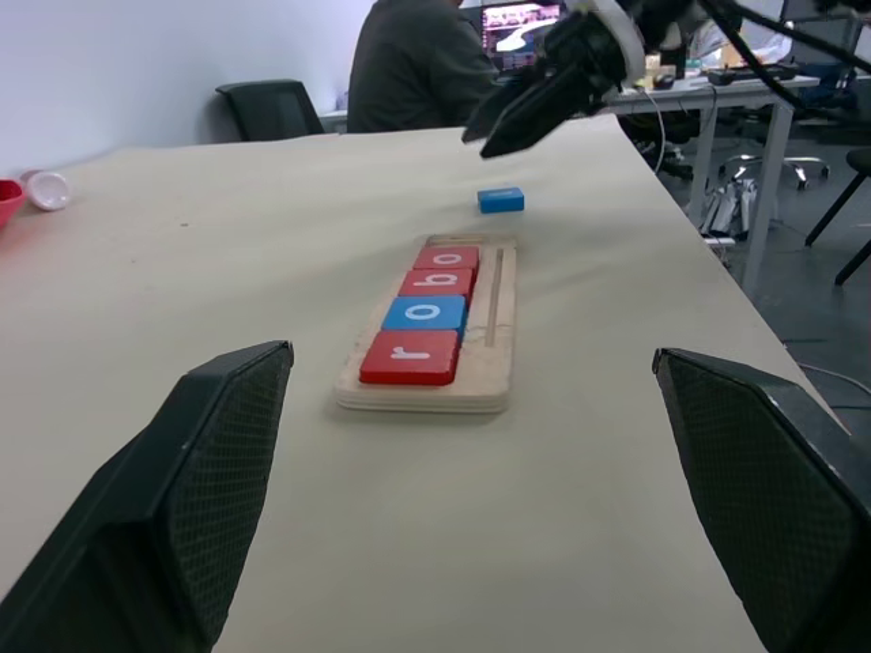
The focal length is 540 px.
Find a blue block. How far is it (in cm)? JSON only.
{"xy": [500, 200], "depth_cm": 35.6}
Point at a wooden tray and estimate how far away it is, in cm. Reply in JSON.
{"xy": [479, 388], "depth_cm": 17.1}
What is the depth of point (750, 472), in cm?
7.0
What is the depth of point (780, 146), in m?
1.230
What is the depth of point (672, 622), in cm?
7.9
